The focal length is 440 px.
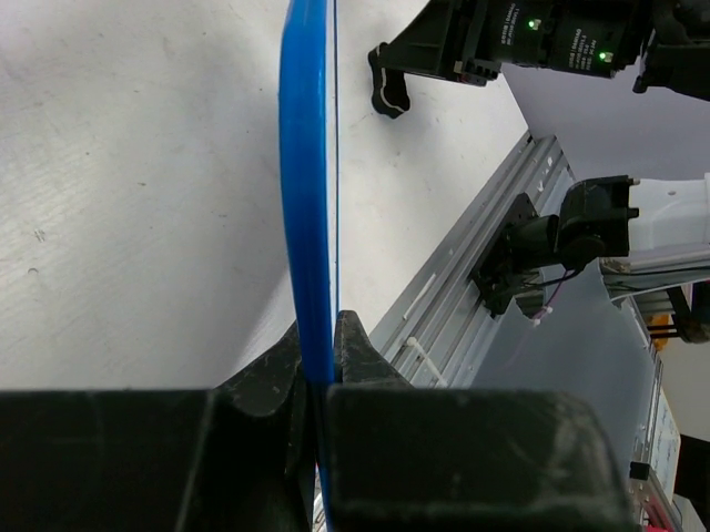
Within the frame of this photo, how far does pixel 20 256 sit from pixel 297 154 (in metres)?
0.24

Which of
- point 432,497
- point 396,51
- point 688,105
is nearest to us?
point 432,497

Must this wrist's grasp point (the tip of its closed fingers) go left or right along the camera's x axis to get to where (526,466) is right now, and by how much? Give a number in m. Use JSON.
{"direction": "right", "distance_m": 0.018}

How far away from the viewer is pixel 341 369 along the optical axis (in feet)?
0.30

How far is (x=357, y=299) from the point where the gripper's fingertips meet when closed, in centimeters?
23.5

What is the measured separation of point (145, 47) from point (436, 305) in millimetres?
342

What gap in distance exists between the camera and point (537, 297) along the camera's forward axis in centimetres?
58.8

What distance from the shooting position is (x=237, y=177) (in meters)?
0.33

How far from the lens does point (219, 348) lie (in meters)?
0.29

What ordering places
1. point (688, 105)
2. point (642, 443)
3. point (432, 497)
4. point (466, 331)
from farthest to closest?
point (642, 443), point (688, 105), point (466, 331), point (432, 497)

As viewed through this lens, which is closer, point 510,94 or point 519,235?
point 519,235

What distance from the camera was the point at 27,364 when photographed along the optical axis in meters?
0.22

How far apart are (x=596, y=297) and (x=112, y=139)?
76.6 centimetres

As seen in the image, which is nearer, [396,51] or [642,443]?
[396,51]

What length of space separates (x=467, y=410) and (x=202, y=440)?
0.075 feet

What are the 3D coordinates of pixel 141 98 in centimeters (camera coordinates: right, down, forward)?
(-13.7, -11.5, 28.8)

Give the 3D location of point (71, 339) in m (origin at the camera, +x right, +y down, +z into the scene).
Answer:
(-0.152, 0.038, 0.238)

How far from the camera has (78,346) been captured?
0.24 metres

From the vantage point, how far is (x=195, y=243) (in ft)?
0.97

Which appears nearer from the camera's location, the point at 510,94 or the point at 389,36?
the point at 389,36

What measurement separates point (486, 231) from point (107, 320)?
1.444 feet

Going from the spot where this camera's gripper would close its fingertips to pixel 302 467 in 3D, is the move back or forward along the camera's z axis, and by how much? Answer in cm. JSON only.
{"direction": "back", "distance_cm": 6.6}

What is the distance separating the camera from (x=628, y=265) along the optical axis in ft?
2.51

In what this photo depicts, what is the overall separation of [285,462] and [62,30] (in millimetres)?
311

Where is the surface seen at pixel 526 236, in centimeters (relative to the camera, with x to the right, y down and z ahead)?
(22.0, -4.1, 53.2)

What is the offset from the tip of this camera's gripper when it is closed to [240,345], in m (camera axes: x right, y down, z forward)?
(-0.069, 0.035, 0.154)

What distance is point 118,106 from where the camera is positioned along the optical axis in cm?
27.6
